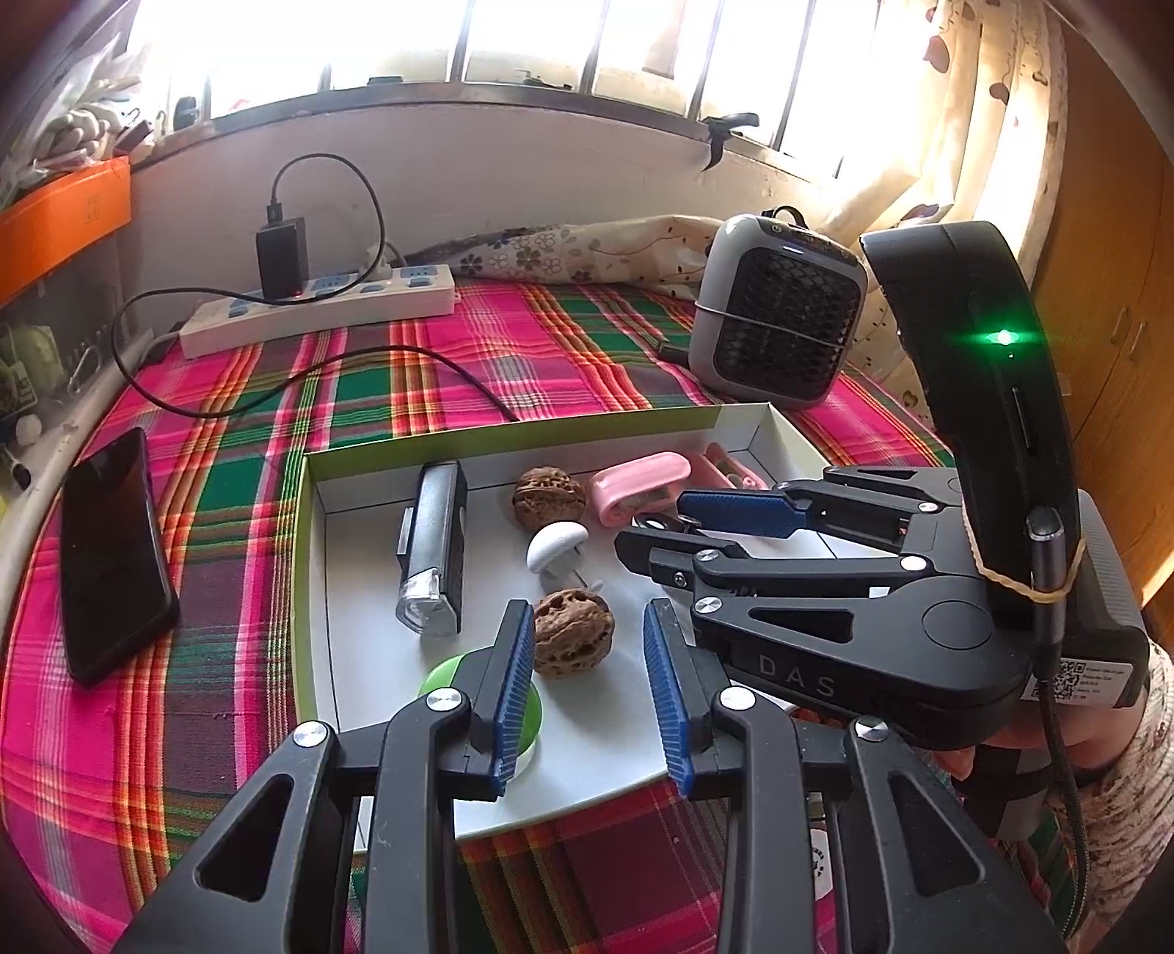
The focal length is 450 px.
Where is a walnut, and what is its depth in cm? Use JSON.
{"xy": [572, 621], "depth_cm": 13.5}
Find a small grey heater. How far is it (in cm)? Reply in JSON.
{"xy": [780, 299], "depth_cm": 25.8}
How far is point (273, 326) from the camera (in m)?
0.284
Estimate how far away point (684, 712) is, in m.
0.075
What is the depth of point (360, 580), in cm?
16.0
